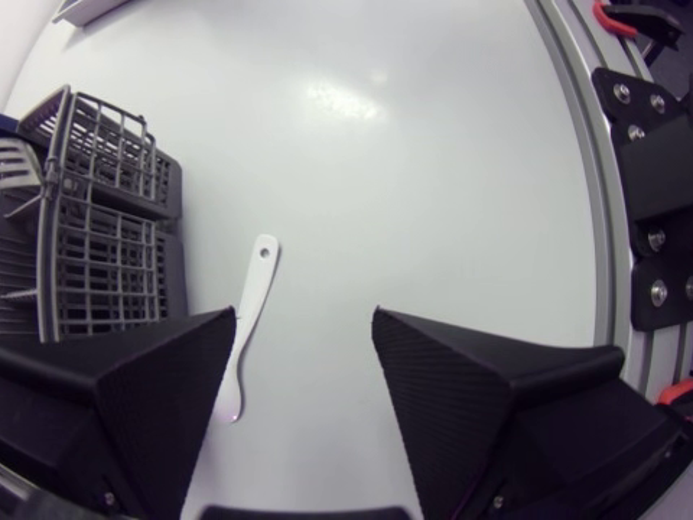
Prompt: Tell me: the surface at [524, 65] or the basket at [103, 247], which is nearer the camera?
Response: It looks like the basket at [103, 247] is nearer.

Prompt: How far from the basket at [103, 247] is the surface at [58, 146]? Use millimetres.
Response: Somewhere around 64mm.

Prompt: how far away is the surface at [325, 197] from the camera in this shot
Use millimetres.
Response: The camera is 201mm from the surface at [325, 197].

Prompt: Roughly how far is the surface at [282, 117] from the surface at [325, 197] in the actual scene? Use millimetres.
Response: Looks like 70mm.

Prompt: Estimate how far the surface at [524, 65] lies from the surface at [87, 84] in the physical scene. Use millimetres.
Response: I get 469mm.

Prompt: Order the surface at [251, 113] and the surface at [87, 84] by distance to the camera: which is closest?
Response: The surface at [251, 113] is closer.

